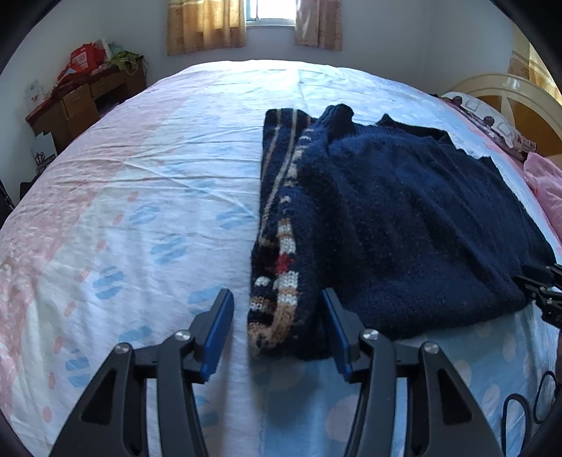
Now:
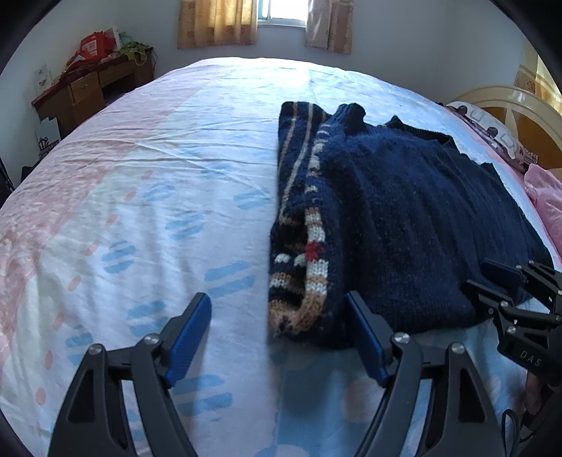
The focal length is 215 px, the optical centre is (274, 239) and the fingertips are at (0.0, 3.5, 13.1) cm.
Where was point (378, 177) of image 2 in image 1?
[360, 180]
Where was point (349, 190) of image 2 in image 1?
[327, 196]
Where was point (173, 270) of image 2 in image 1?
[158, 295]
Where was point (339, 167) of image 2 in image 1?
[316, 172]
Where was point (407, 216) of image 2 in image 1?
[392, 218]
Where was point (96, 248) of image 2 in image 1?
[87, 274]
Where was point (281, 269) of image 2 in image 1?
[260, 293]
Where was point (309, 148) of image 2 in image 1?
[290, 159]
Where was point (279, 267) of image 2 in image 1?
[258, 291]
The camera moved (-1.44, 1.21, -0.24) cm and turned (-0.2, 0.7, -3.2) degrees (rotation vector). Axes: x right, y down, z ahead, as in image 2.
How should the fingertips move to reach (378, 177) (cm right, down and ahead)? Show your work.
Same point in image 1: (360, 180)
Lens distortion: too large to triangulate
Depth by eye ≈ 16.6 cm
Right of the camera ≈ 9.0 cm
Down from the camera ≈ -5.4 cm
From the fingertips = (right, down, depth) − fingertips = (9.0, -5.4, 16.6) − (0.0, 3.5, 13.1) = (9.0, -8.9, 3.5) cm
Between the fingers? no
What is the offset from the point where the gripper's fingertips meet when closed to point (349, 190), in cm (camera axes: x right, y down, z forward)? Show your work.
Same point in image 1: (327, 196)
Lens distortion: too large to triangulate
Depth by eye ≈ 14.2 cm
Right of the camera ≈ 5.3 cm
Down from the camera ≈ -3.5 cm
From the fingertips = (right, down, depth) − fingertips = (5.3, -3.5, 14.2) − (0.0, 3.5, 13.1) = (5.3, -7.0, 1.1) cm
Between the fingers? no
